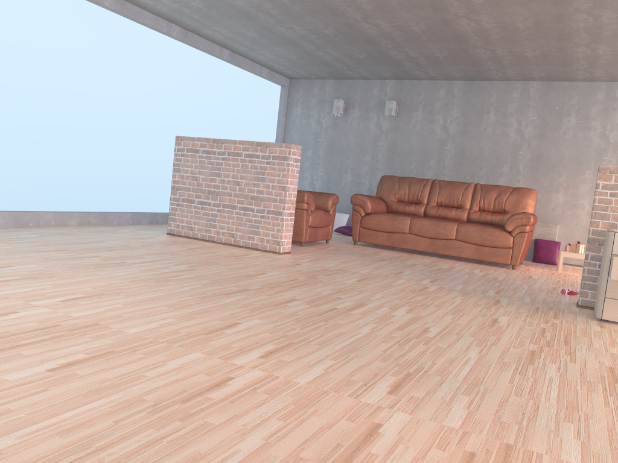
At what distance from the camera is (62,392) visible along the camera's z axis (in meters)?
1.55

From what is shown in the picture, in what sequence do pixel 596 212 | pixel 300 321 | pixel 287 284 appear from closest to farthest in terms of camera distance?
pixel 300 321, pixel 287 284, pixel 596 212

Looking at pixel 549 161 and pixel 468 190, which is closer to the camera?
pixel 468 190

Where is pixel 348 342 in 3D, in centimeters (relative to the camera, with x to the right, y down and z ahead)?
(18, 50, 240)

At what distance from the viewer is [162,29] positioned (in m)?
6.39

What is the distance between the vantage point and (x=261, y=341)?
2.26 m

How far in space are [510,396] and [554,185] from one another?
6168mm

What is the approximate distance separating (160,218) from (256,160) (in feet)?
7.09

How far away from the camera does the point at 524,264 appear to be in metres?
6.68

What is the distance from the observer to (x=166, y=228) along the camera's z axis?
21.0 ft

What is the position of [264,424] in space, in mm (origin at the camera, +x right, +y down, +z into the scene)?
(-125, 537, 1491)

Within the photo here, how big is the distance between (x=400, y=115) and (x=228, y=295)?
5967 millimetres

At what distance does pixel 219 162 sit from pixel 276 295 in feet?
8.28

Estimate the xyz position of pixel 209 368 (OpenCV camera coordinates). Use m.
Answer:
(-0.35, 0.48, 1.88)

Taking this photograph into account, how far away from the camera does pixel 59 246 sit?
13.7ft

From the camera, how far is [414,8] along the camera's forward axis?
5112mm

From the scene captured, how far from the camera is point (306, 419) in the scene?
1.55 metres

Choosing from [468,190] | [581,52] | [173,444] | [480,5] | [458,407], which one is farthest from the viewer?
[468,190]

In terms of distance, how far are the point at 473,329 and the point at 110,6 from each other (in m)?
5.03

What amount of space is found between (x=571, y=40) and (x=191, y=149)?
13.4 ft

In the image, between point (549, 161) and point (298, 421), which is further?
point (549, 161)

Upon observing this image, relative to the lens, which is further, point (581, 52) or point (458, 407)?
point (581, 52)

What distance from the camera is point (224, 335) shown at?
2290 millimetres
